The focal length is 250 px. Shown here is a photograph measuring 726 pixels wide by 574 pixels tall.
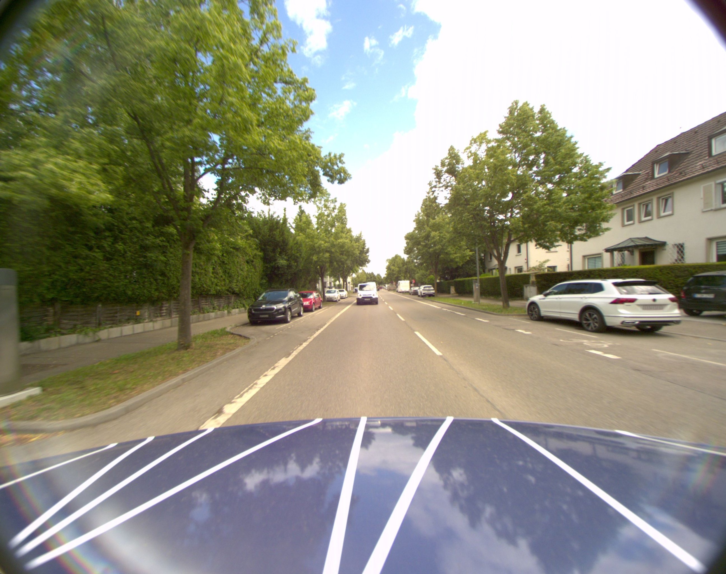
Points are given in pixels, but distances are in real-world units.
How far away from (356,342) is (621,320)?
24.4 ft

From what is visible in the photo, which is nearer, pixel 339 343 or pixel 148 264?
pixel 339 343

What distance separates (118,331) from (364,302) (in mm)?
16485

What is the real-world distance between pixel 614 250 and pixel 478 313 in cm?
1079

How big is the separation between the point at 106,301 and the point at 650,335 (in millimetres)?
16383

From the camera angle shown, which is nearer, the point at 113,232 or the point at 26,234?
the point at 26,234

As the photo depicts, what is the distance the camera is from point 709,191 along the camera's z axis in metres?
13.1

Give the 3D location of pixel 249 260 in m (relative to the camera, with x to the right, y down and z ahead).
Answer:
(-7.21, -1.86, 16.08)

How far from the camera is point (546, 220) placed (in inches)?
441

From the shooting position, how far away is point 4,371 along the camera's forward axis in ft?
11.4

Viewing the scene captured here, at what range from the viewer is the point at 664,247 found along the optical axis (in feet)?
50.0

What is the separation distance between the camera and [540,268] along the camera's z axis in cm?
2739

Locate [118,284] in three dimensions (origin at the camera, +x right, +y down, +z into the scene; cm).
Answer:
(-769, -17, 797)

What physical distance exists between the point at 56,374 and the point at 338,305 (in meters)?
18.9

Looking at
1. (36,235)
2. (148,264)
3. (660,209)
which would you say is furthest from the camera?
(660,209)

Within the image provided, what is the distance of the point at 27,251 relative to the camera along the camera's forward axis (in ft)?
19.2

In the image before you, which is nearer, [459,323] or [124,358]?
[124,358]

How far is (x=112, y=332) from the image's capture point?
8137 mm

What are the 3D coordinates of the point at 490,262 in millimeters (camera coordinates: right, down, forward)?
(19484, -4298, 39524)

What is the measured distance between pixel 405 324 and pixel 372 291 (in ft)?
44.1

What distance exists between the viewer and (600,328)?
25.0 feet

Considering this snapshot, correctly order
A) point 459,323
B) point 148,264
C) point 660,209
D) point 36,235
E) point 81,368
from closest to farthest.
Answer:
point 81,368, point 36,235, point 148,264, point 459,323, point 660,209

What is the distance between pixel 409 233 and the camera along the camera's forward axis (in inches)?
1167
